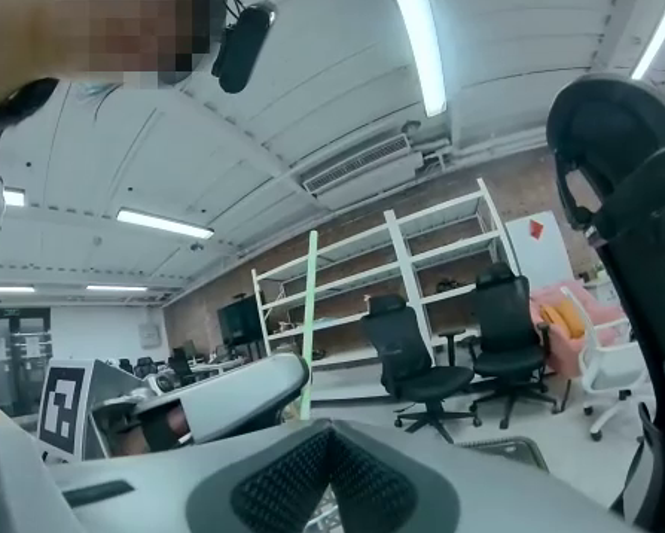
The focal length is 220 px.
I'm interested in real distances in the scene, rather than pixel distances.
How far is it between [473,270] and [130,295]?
18.449 ft

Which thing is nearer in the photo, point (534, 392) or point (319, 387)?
point (534, 392)

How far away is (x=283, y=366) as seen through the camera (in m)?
0.12

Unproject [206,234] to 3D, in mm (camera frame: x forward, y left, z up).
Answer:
(2431, 1455, 406)

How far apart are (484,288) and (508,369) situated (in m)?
0.71

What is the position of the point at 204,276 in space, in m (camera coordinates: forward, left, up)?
(4.008, 2.466, -0.125)

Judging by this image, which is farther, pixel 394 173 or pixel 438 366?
pixel 394 173

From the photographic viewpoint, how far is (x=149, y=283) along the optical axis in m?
3.46

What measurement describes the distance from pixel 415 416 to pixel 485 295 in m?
1.04

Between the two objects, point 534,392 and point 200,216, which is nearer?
point 534,392

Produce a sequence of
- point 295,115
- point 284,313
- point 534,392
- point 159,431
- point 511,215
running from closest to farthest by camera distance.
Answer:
point 159,431
point 534,392
point 295,115
point 511,215
point 284,313

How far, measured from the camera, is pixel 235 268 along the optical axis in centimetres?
367.8

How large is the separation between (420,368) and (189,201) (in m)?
2.80

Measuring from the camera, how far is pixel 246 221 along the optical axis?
9.727 ft

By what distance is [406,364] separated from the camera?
139.8 centimetres

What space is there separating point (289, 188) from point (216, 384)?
2.68 metres

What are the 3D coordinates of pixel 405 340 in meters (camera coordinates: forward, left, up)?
(1.479, -0.520, -0.511)

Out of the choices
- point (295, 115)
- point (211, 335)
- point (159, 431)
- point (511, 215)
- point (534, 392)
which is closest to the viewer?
point (159, 431)

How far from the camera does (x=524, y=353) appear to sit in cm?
109.7

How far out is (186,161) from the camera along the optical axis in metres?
1.79

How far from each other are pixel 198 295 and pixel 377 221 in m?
3.76

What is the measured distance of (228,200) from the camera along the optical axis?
8.210 feet

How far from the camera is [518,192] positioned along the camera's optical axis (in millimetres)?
1973
